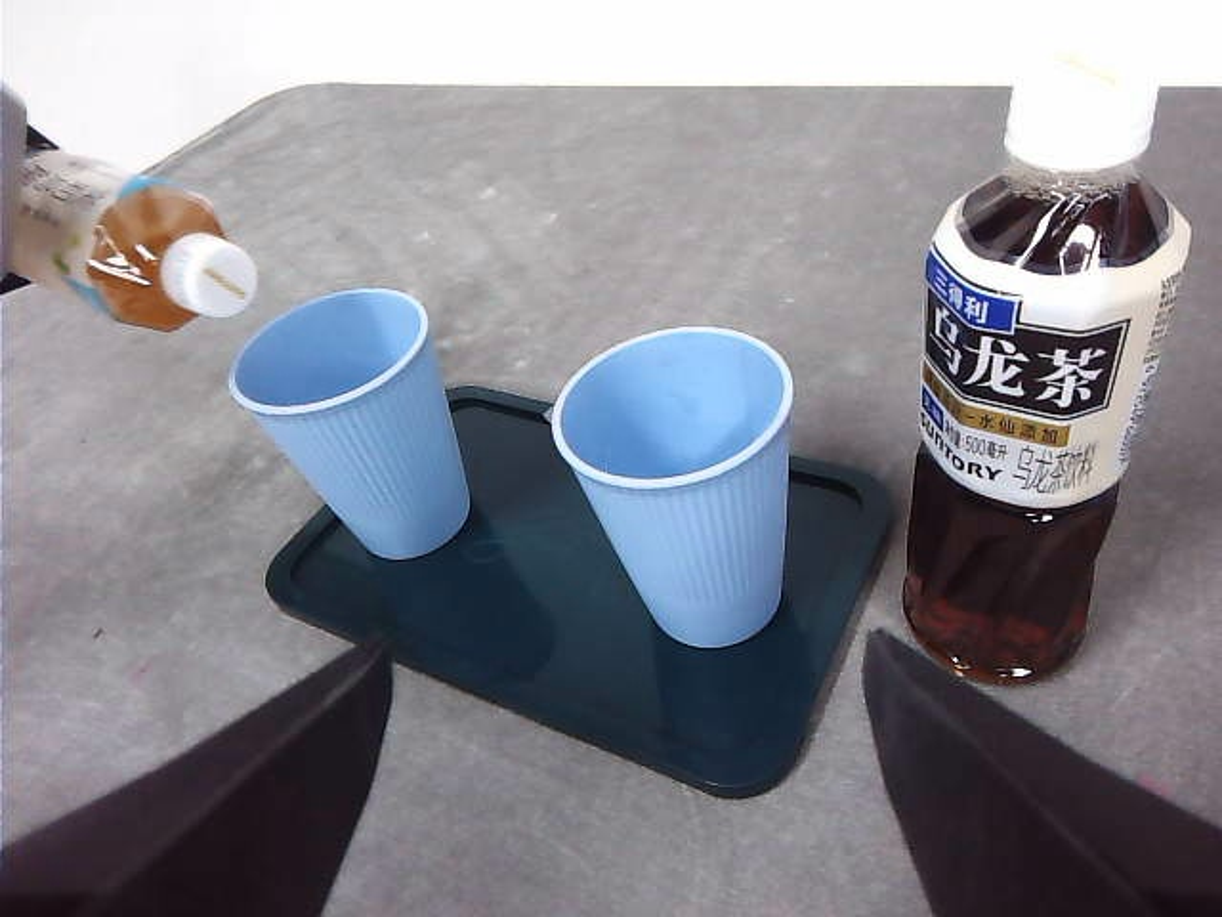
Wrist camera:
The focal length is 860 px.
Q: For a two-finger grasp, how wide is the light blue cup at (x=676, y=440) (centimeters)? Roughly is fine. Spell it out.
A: seven centimetres
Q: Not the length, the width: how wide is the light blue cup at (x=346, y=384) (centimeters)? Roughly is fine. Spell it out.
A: seven centimetres
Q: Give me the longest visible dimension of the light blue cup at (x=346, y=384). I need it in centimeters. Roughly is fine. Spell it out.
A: twelve centimetres
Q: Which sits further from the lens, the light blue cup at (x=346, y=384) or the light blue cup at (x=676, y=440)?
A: the light blue cup at (x=346, y=384)
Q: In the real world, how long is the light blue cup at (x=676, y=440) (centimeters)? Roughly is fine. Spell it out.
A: twelve centimetres
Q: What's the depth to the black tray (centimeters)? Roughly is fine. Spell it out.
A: thirty-eight centimetres
